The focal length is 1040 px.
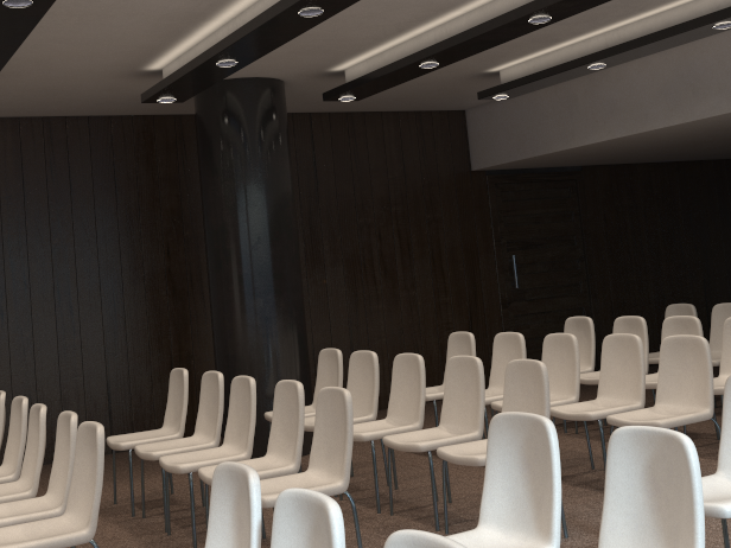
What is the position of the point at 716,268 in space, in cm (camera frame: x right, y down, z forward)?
(443, -9, 1345)

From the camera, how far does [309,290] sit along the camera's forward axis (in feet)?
35.1

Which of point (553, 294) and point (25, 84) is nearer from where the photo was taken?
point (25, 84)

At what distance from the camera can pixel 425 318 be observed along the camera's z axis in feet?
37.2

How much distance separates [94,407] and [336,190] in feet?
10.8

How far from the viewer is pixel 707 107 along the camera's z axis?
8.69m

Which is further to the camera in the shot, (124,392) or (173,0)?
(124,392)

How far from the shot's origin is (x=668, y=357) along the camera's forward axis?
657 centimetres

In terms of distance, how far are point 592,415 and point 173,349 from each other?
185 inches

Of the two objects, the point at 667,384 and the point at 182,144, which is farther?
the point at 182,144

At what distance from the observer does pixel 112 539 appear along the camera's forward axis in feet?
20.9

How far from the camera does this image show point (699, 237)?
13.3 m

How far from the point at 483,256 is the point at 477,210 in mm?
521

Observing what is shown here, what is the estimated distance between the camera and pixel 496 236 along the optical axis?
11.8 m

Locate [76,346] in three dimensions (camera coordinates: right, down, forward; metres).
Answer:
(-2.65, 0.67, 9.54)

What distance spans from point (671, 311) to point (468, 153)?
120 inches

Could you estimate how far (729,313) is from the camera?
30.1 feet

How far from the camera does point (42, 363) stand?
30.8 feet

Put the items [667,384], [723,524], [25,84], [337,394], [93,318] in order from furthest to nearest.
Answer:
[93,318]
[25,84]
[667,384]
[337,394]
[723,524]

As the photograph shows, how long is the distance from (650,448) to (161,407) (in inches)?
281

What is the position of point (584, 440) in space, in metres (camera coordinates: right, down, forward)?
(1.69, 1.27, 8.31)

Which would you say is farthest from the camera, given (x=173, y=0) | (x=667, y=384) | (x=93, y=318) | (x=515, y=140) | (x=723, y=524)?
(x=515, y=140)

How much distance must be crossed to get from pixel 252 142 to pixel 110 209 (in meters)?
1.94
